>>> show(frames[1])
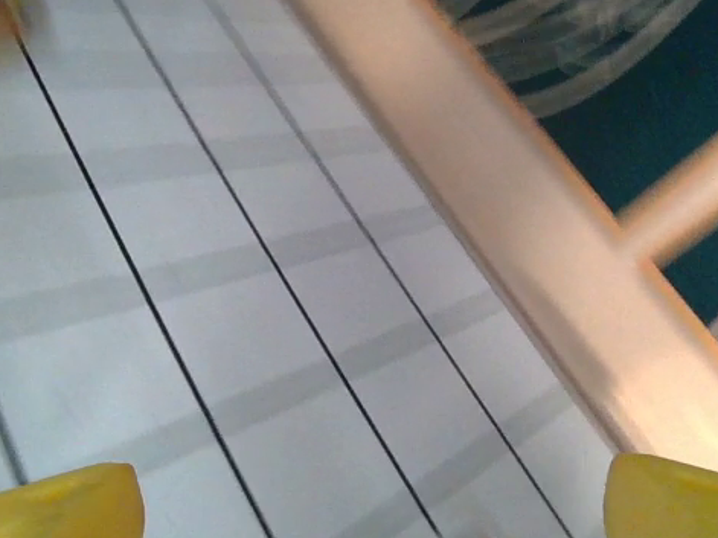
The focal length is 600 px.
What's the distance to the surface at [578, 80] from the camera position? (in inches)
The camera is 19.7 inches from the surface at [578, 80].
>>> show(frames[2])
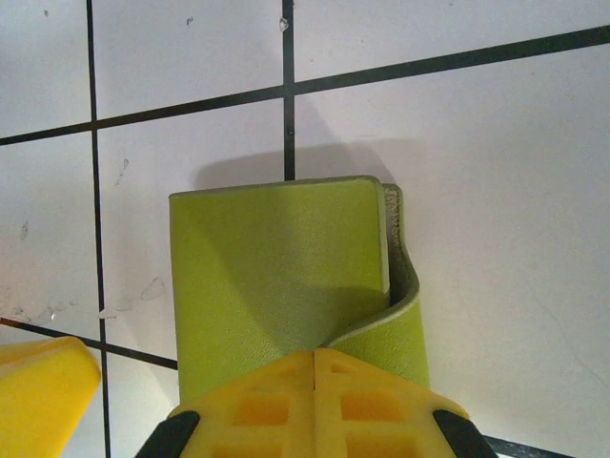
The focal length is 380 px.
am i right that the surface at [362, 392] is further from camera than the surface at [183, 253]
No.
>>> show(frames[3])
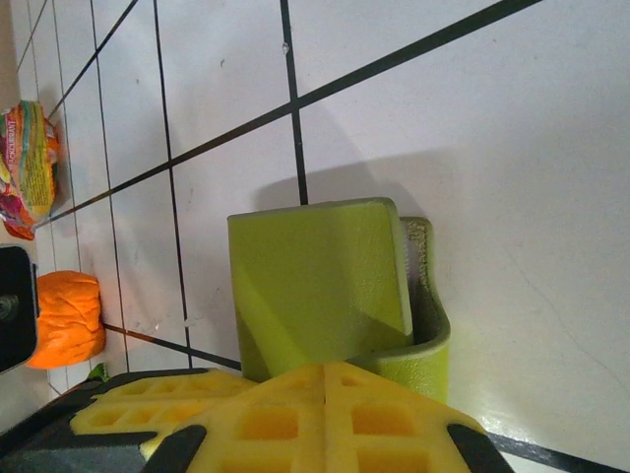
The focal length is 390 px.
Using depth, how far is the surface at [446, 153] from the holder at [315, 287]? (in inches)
Somewhere around 1.9 inches.
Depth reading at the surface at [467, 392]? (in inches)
I'd estimate 3.9 inches.
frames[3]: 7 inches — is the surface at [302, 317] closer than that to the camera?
Yes.
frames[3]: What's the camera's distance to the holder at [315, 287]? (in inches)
Approximately 4.3 inches.
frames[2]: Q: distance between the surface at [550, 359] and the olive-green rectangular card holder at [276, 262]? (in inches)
Roughly 2.9 inches.
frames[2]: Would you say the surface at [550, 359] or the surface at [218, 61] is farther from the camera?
The surface at [218, 61] is farther.
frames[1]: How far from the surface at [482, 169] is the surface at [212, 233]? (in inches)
10.9 inches
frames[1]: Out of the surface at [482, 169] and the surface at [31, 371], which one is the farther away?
My answer is the surface at [482, 169].
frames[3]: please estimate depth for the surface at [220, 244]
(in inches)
Looks like 6.9 inches.
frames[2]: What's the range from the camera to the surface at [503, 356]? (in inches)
The camera is 3.8 inches from the surface at [503, 356].
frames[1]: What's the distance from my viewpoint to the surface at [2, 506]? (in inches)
The surface at [2, 506] sits about 3.0 inches away.
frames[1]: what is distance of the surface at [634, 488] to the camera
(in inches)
Roughly 3.3 inches.
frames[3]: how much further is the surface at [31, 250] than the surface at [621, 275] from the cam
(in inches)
Roughly 17.2 inches farther from the camera.
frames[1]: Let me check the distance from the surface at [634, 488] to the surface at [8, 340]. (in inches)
That's roughly 13.0 inches.
